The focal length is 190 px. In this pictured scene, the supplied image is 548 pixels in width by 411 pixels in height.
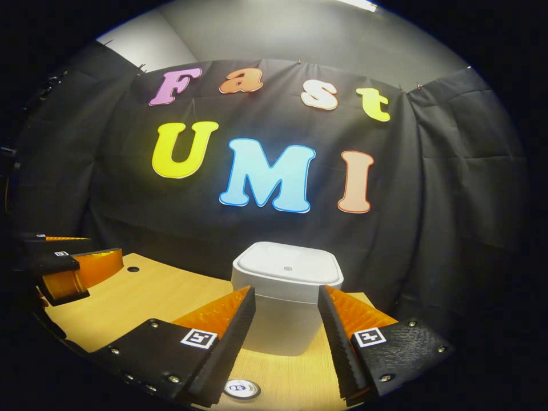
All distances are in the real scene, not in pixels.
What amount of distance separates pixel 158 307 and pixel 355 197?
0.864m

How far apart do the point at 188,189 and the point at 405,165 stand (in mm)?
997

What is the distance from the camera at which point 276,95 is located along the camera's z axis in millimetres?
719

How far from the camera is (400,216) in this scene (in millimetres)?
695

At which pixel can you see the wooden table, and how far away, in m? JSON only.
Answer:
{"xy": [155, 297], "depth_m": 0.421}

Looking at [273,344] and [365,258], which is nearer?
[273,344]

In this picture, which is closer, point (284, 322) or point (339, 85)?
point (284, 322)

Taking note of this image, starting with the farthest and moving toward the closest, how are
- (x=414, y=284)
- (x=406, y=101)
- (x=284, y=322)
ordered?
(x=406, y=101)
(x=414, y=284)
(x=284, y=322)

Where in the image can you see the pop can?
(241,388)

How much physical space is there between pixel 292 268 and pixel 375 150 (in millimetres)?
740

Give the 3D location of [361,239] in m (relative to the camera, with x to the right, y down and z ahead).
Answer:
(0.374, 0.166, 0.707)

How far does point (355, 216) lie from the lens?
0.709 meters

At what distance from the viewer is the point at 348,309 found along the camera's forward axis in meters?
0.096

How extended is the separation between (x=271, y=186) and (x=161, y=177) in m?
0.486

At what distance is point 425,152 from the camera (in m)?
0.636

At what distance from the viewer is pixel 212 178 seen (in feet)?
2.292

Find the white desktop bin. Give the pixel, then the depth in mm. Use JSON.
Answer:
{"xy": [286, 320], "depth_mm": 262}

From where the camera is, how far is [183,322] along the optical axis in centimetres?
7.9

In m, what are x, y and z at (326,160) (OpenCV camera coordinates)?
(0.216, -0.212, 0.710)

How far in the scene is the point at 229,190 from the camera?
694mm
